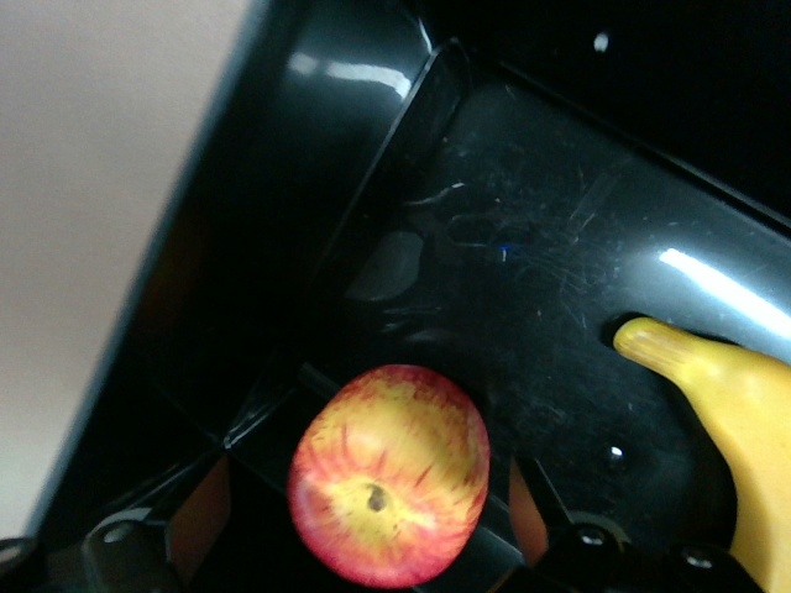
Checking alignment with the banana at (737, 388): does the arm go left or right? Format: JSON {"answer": "right"}
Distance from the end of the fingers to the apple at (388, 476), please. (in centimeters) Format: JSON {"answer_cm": 2.1}
